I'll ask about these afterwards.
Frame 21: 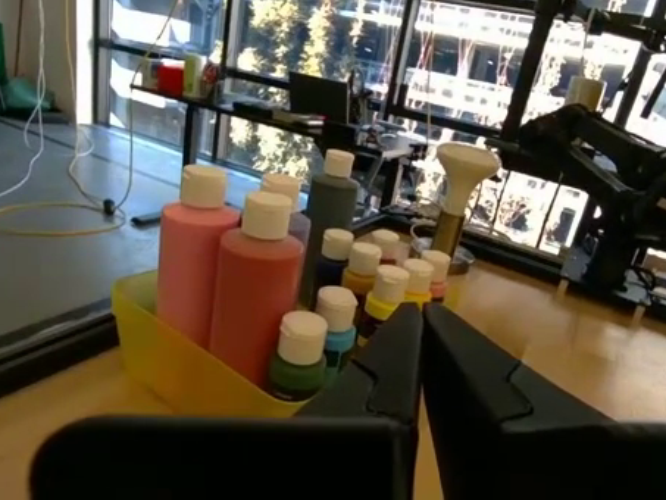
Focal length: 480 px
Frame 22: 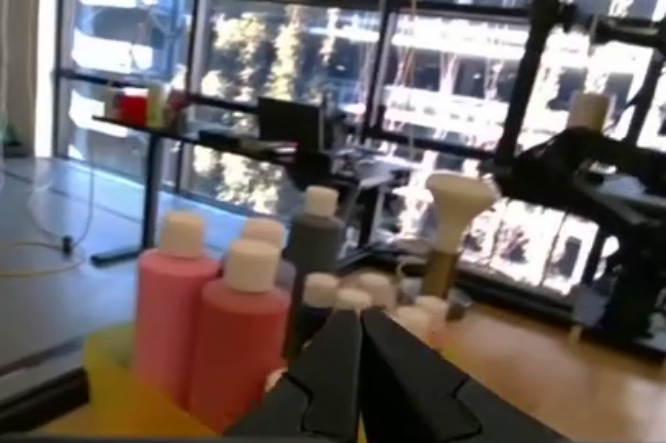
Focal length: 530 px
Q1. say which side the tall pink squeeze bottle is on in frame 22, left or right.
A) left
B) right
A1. A

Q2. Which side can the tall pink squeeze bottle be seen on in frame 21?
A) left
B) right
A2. A

